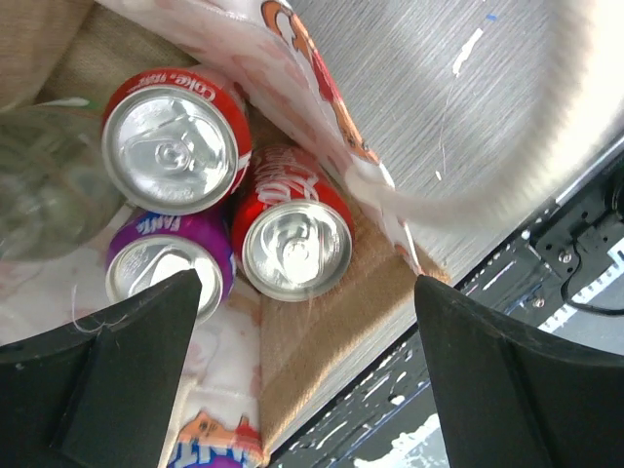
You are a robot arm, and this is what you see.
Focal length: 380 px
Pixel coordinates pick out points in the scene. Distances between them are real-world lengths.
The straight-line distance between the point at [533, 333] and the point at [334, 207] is 11 centimeters.
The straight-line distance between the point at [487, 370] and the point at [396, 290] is 7 centimeters.
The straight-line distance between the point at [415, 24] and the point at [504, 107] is 10 centimeters.
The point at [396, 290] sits 16 centimeters from the camera.
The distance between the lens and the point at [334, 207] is 18 centimeters.
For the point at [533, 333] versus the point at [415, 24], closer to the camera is the point at [533, 333].
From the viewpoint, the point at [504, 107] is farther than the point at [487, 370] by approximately 20 centimeters.
